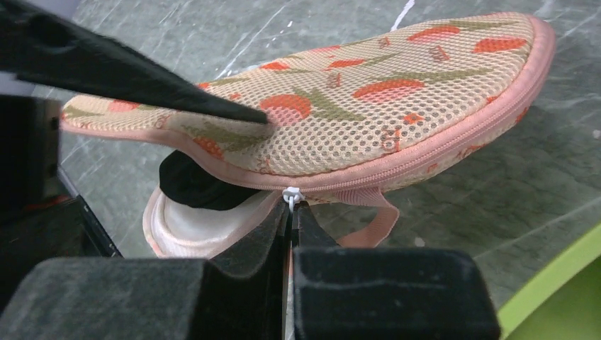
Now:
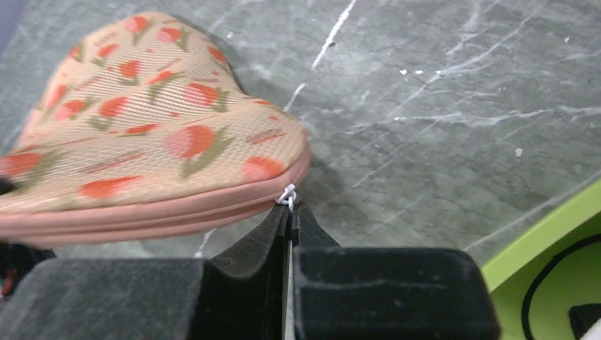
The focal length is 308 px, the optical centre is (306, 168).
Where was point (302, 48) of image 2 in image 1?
[365, 36]
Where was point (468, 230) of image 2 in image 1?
[543, 210]
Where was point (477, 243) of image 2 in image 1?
[552, 223]
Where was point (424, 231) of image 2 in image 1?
[494, 211]
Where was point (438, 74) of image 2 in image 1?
hidden
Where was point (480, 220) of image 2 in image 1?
[554, 200]
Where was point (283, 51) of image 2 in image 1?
[346, 39]
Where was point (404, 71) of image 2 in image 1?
hidden
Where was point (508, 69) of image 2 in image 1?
[584, 53]
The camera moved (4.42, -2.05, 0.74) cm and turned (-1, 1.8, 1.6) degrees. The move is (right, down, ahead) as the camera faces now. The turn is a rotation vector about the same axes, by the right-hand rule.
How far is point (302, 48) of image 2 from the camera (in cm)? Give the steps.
In image 1: (365, 36)
Lens distortion: small
Corrected for the turn = (365, 36) rotated by (1, -1.8, -1.6) degrees = (352, 29)
Parallax in x = 352 - 302 = 50 px
Pixels from centre = 352 - 306 = 46 px
Depth = (focal length × move right - pixels from centre × move ahead) / parallax = (308 × 4.42 - 46 × 0.74) / 50 = (1361.36 - 34.04) / 50 = 1327.32 / 50 = 26.5 cm
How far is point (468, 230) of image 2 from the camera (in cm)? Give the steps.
In image 1: (543, 210)
Lens distortion: small
Corrected for the turn = (543, 210) rotated by (1, -1.8, -1.6) degrees = (528, 197)
Parallax in x = 528 - 468 = 60 px
Pixels from centre = 528 - 306 = 222 px
Depth = (focal length × move right - pixels from centre × move ahead) / parallax = (308 × 4.42 - 222 × 0.74) / 60 = (1361.36 - 164.28) / 60 = 1197.08 / 60 = 20.0 cm
